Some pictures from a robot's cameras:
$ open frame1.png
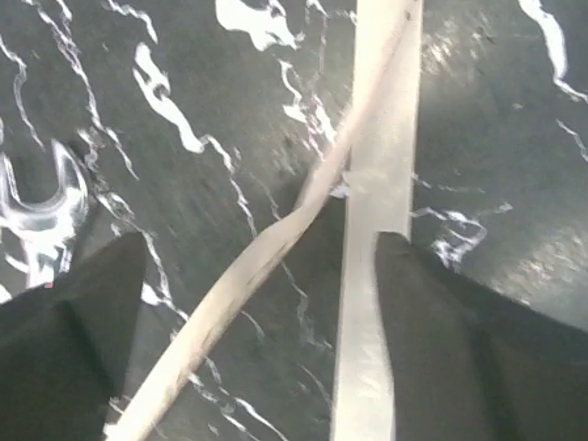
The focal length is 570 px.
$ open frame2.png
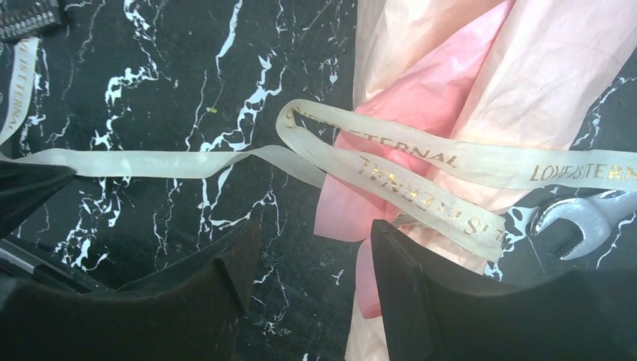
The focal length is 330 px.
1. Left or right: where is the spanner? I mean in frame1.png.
left
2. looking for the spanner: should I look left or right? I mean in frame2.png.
right
